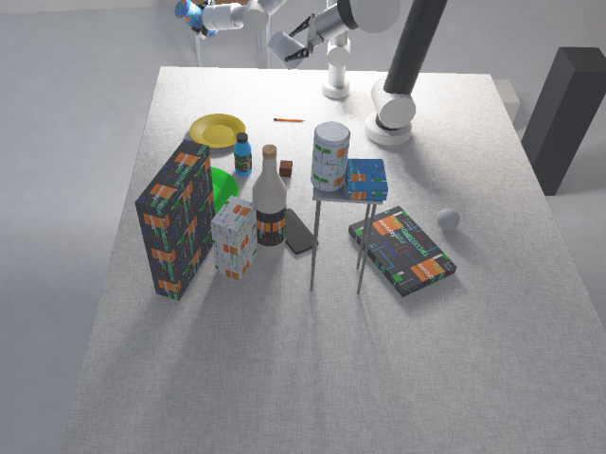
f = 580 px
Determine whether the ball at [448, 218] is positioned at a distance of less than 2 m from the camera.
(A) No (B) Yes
B
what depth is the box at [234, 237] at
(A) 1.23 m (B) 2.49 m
A
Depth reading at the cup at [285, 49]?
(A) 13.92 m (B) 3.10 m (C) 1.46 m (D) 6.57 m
C
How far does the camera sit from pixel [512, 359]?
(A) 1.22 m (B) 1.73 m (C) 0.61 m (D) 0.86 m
A
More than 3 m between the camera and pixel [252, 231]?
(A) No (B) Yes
A
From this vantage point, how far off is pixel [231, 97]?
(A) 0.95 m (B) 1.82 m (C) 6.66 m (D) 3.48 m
B
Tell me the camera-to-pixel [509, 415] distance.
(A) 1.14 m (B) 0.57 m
A
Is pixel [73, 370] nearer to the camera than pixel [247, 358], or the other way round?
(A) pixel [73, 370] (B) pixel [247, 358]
B
